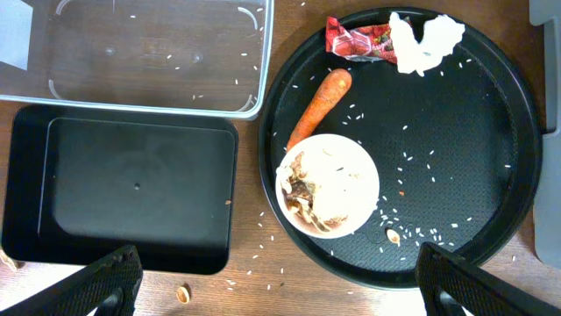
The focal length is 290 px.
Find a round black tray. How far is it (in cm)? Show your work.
Location: (473, 132)
Endpoints: (260, 161), (541, 153)
Apparent size = √((541 - 260)² + (161 - 153)²) = 281 px
Real size ≈ 36.1 cm
Distance = focal length × real size / apparent size = 290 × 36.1 / 281 = 37.3 cm
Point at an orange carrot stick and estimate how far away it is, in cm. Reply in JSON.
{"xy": [317, 108], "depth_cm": 35.6}
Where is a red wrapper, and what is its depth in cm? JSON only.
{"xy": [358, 39], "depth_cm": 36.0}
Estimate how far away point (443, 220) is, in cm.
37.5
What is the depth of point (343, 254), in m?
0.37
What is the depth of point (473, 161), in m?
0.38
